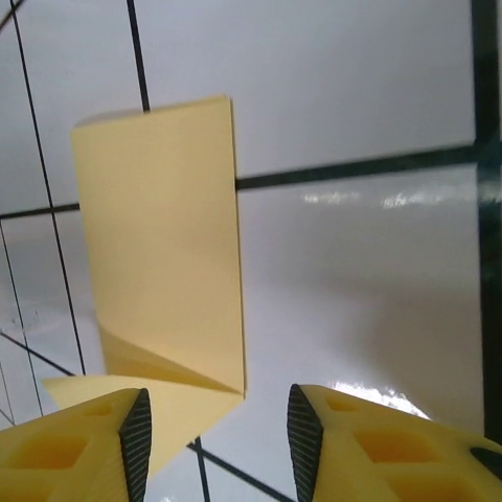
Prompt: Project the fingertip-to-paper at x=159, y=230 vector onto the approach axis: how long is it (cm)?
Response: 7.0

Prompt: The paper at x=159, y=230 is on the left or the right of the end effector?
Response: left

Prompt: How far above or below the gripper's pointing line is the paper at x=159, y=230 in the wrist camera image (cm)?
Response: up 1.3

